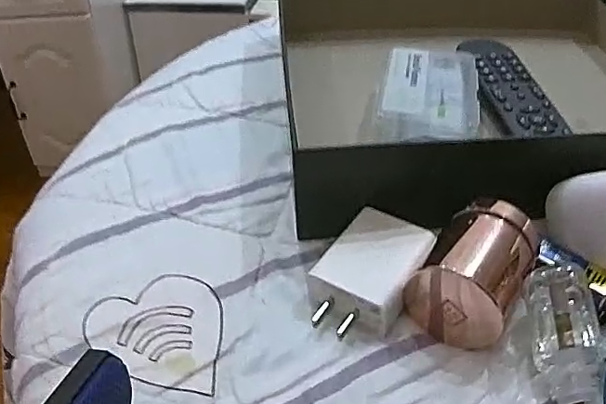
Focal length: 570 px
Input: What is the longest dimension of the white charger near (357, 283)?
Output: approximately 6.0 cm
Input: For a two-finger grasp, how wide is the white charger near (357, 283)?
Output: approximately 3.9 cm
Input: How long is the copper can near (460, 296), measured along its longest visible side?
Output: approximately 6.7 cm
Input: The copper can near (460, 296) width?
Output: approximately 3.9 cm
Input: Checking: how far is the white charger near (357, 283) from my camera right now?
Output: approximately 24.1 cm
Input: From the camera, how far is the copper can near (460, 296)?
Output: approximately 22.5 cm
